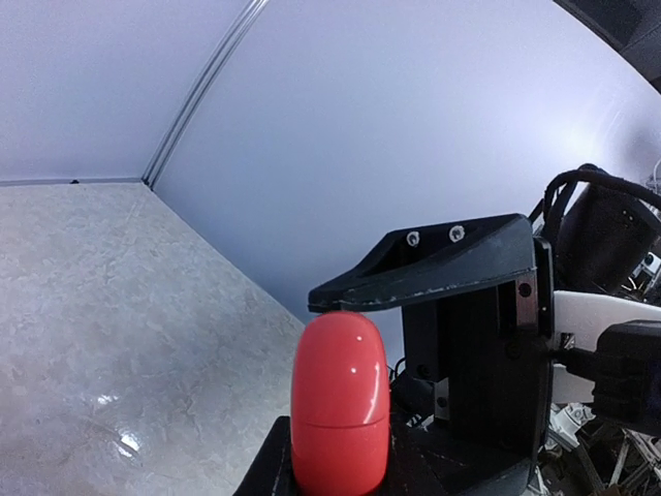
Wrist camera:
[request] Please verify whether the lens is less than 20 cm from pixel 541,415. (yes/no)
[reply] yes
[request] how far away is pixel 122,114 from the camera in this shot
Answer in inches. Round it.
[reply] Roughly 26 in from the viewpoint.
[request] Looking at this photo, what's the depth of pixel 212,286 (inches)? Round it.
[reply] Estimated at 26 in.
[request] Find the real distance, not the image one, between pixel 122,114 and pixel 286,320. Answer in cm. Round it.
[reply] Approximately 56 cm.
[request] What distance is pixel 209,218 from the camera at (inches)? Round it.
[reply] It's roughly 34 in from the lens.
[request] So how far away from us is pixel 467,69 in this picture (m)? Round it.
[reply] The camera is 0.67 m from pixel 467,69.
